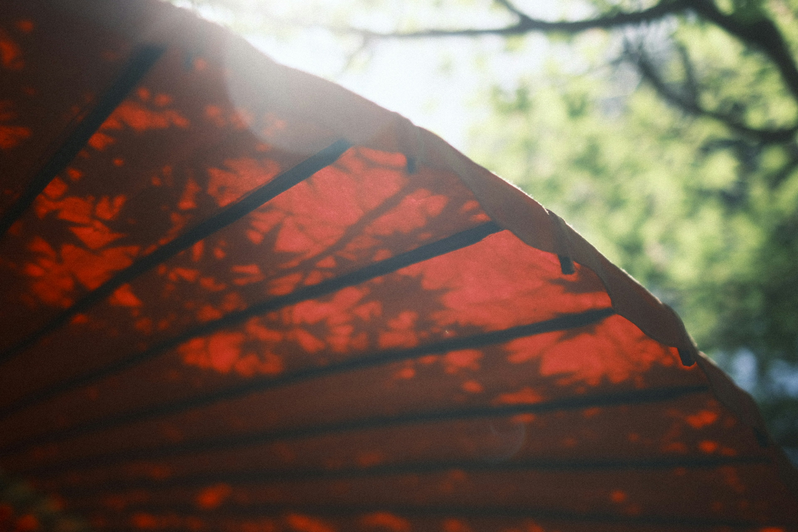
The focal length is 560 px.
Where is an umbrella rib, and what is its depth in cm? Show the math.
Pixel: (413, 470)
Edge pixels: (64, 489), (768, 460)
Size in pixels = √((768 - 64)² + (489 - 460)²) = 705 px
Real size ≈ 70.0 cm
Distance = focal length · real size / size in pixels = 560 · 70.0 / 705 = 55.6 cm
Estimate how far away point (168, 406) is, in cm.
51.5
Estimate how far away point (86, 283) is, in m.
0.439
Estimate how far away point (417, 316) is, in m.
0.472
